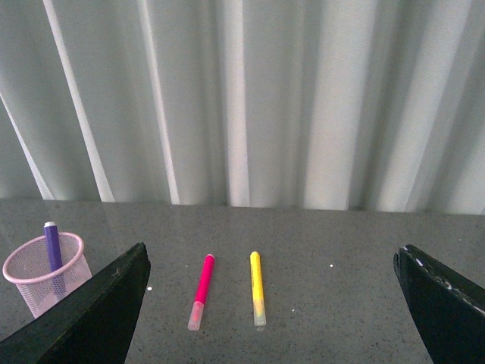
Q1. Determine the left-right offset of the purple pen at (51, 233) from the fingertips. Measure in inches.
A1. left by 9.5 inches

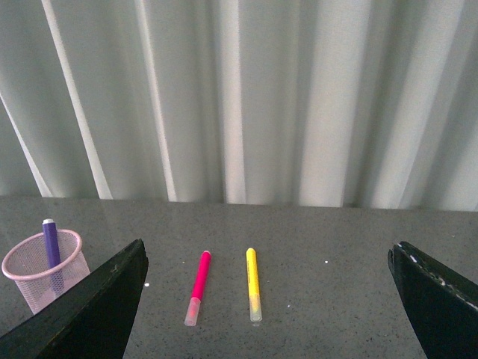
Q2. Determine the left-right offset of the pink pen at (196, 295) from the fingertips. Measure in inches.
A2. left by 2.8 inches

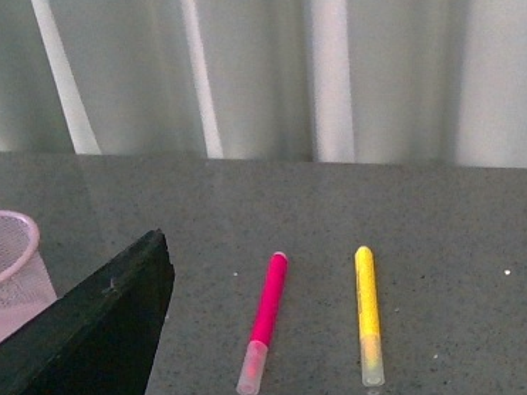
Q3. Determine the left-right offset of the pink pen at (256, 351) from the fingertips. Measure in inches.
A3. left by 3.0 inches

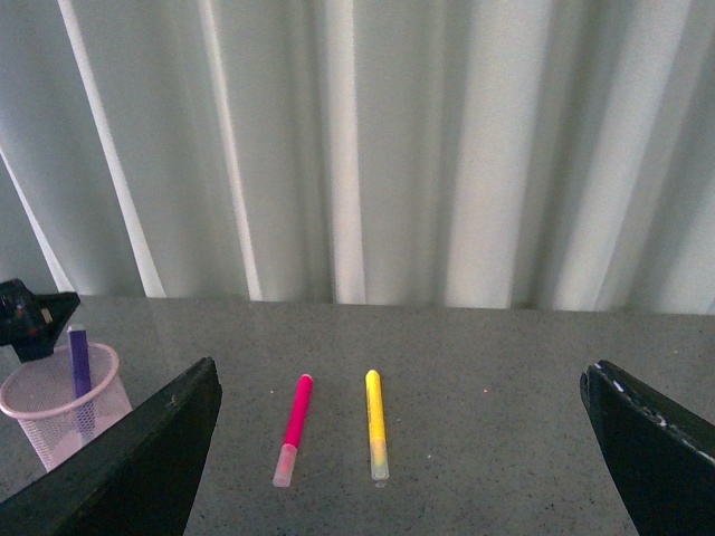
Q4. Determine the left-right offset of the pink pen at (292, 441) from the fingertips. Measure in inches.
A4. left by 2.9 inches

